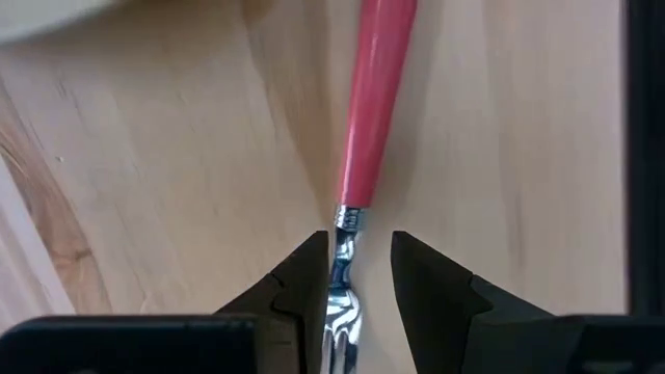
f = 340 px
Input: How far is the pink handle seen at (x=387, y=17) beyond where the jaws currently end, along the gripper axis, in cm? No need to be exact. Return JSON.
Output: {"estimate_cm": 2}
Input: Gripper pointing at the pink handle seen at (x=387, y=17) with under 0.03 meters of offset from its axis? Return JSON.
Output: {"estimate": false}
